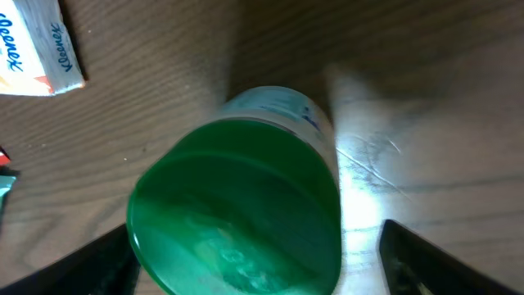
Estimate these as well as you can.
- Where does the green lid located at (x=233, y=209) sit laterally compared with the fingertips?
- Left: 0.6 centimeters
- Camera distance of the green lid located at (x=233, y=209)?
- 7.0 centimeters
